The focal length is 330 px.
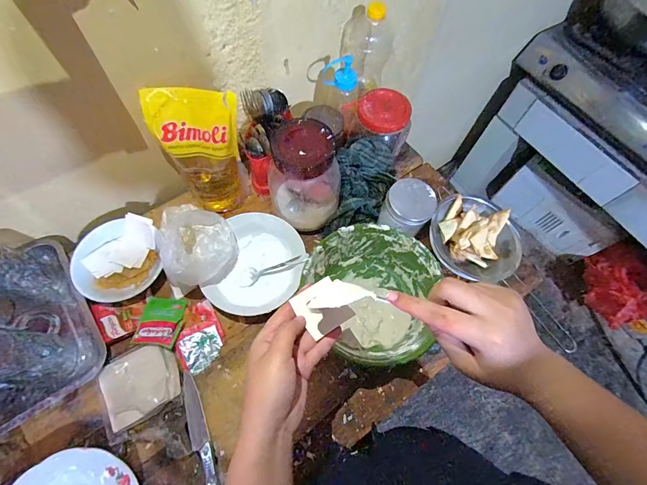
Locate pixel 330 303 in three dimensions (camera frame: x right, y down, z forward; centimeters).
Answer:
(0.6, 5.4, 28.8)

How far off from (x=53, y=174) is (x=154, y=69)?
0.250 m

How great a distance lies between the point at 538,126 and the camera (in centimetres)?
118.0

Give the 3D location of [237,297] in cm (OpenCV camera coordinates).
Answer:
(-15.3, 9.7, 58.2)

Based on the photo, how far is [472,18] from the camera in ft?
4.196

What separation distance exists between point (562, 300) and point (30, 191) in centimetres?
179.5

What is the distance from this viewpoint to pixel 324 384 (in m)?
0.546

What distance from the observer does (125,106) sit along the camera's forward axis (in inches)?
20.62

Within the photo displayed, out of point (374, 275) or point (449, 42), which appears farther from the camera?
point (449, 42)

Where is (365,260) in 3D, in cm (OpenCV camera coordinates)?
(8.2, 3.5, 64.8)

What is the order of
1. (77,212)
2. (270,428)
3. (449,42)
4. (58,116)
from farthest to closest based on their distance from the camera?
1. (449,42)
2. (77,212)
3. (58,116)
4. (270,428)

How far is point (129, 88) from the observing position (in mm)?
507

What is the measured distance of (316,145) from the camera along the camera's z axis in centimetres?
51.8

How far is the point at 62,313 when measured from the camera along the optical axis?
1.916 feet

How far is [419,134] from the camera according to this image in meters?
1.631

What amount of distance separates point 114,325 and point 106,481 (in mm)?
227

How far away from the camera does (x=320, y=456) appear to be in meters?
0.509

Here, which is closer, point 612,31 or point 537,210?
point 612,31

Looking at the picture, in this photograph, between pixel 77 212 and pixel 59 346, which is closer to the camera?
pixel 59 346

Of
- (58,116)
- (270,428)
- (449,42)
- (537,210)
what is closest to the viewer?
(270,428)

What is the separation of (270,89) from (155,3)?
0.228 metres

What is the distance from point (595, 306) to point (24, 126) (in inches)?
71.67

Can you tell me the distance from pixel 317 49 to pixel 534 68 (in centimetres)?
91.0
